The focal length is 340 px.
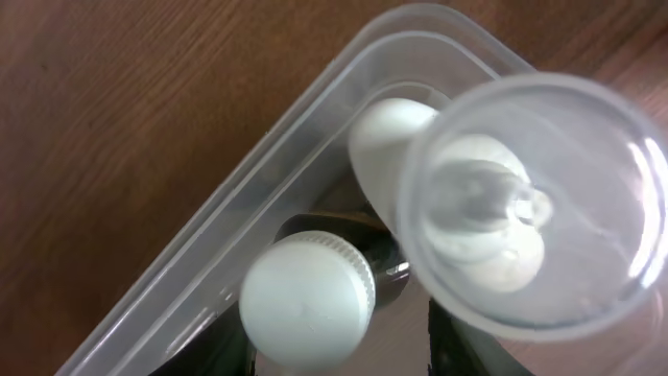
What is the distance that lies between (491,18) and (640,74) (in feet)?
0.252

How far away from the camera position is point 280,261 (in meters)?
0.069

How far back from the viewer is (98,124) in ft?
0.715

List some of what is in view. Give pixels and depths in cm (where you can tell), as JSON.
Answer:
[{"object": "white cap", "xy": [306, 303], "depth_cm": 6.6}, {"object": "clear cap", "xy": [522, 209]}]

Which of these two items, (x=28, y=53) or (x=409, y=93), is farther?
(x=28, y=53)

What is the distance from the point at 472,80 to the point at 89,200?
0.245 metres

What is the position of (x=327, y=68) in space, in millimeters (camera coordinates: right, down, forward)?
(-2, -67, 192)

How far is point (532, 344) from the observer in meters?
0.176

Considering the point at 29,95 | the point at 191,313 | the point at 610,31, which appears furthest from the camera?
the point at 29,95

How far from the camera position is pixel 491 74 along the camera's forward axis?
0.581 ft

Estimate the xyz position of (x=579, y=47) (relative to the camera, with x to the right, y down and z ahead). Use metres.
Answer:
(0.126, -0.071, 0.170)

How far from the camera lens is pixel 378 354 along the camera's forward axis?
18.9cm

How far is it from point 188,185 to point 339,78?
0.365 ft

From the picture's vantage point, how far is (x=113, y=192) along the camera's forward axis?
0.217m

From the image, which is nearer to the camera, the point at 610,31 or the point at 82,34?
the point at 610,31

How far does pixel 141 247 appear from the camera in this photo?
21.3 centimetres

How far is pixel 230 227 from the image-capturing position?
0.664 feet

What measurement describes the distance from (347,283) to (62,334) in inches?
10.03
